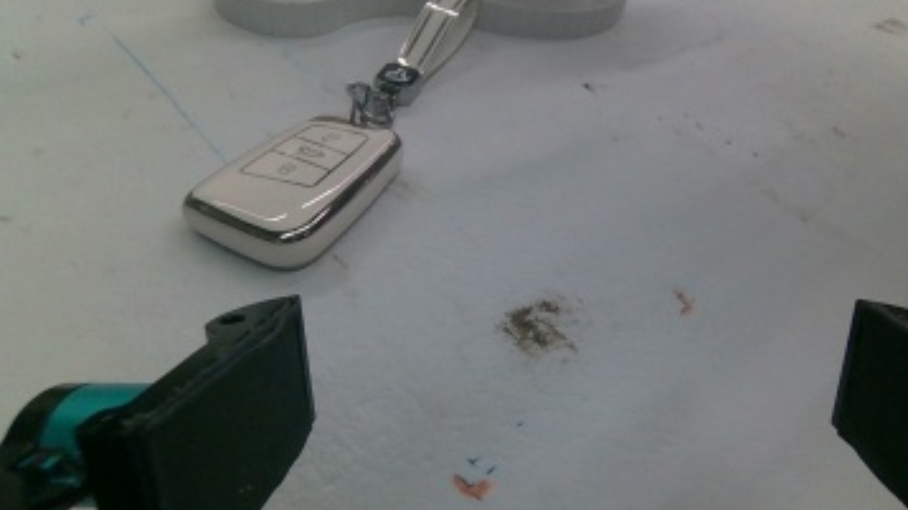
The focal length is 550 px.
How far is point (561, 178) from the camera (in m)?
0.22
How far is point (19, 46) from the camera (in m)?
0.21
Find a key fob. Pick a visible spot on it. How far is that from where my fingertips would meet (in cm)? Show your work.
Where the fingertips would meet: pixel (564, 325), depth ≈ 11.4 cm
Key fob: pixel (280, 204), depth ≈ 16.1 cm
Ahead = object depth - fingertip depth = 16.1 - 11.4 = 4.7 cm
Right of the fingertips ≈ -7.9 cm
Down from the fingertips ≈ -3.2 cm
Distance = √(ahead² + right² + down²) = √(4.7² + (-7.9)² + (-3.2)²) = 9.7 cm
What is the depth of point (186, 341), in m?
0.14
